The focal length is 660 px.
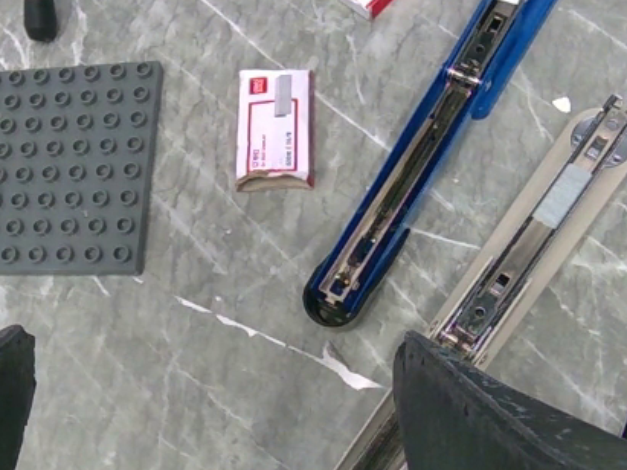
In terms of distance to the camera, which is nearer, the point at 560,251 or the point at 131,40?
the point at 560,251

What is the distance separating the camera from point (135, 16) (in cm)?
40.2

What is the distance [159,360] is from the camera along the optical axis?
0.324 m

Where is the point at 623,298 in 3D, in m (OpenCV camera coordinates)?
(0.142, 0.030, 0.319)

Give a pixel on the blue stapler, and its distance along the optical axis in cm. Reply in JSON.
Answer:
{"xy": [449, 124], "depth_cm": 33.3}

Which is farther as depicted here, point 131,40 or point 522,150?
point 131,40

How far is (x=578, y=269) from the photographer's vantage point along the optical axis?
32.6 centimetres

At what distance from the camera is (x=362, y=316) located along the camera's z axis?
1.055 feet

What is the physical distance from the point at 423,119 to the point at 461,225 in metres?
0.055

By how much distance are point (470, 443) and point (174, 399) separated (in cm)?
23.9

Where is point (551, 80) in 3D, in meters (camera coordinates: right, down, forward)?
(0.123, -0.080, 0.363)

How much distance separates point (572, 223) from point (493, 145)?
5.6 cm

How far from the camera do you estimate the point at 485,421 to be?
0.315 feet

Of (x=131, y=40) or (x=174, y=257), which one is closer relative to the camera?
(x=174, y=257)

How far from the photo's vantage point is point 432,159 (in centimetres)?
32.5

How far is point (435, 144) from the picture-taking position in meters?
0.330

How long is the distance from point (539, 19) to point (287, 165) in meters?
0.156

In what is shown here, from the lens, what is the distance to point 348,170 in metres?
0.353
